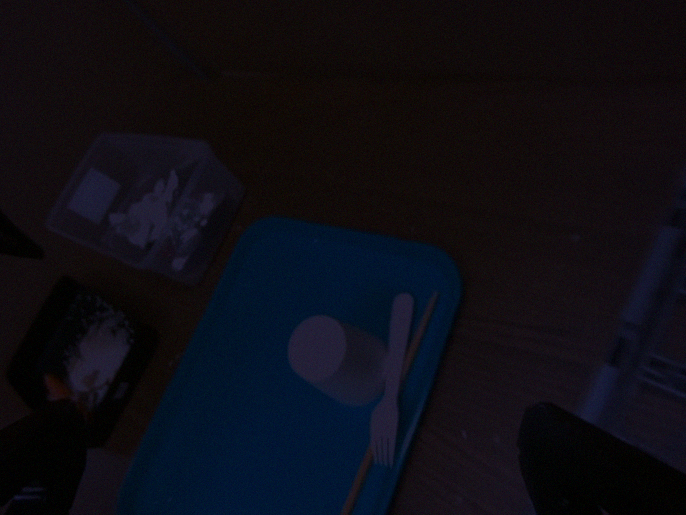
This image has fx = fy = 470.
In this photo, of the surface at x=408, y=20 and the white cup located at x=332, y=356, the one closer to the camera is the white cup located at x=332, y=356.
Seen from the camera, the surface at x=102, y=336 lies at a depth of 0.66m.
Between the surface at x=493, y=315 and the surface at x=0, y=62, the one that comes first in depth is the surface at x=493, y=315.
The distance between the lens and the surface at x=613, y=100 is 0.46m.
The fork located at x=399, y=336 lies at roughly 0.44m from the camera.
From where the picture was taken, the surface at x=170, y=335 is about 0.61m away.
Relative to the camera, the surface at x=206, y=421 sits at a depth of 0.52m.
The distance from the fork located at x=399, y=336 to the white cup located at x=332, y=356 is 0.08m.
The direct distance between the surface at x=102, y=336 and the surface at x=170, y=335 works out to 0.14m.
